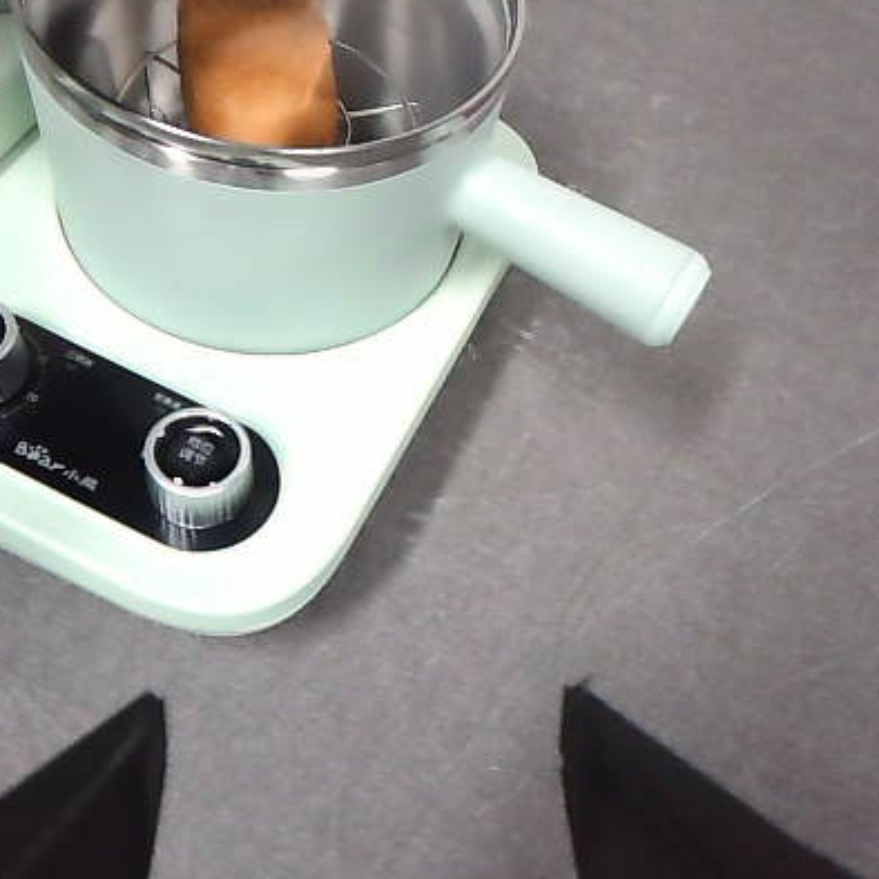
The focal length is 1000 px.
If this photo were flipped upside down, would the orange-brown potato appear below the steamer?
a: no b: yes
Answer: b
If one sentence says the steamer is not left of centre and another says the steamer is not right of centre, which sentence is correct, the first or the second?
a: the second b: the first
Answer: a
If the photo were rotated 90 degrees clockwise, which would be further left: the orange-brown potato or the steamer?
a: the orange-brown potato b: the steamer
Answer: b
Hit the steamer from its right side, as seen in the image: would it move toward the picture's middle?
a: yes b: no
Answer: b
